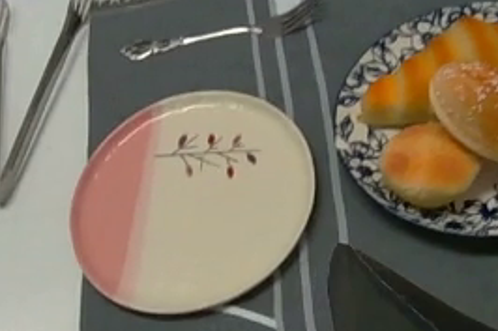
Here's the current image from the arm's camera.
Prompt: In OpenGL-style texture coordinates with v = 0 at the bottom of the image, which has the greater v, the sesame-topped roll located at (487, 109) or the small round golden-orange roll located at (429, 165)?
Response: the sesame-topped roll

Prompt: To slide the sesame-topped roll located at (487, 109) away from the centre of the photo, which side of it should you push on, right or left?
Response: left

Prompt: To slide the sesame-topped roll located at (487, 109) to the horizontal centre of the photo, which way should it move, left or right?
Response: left

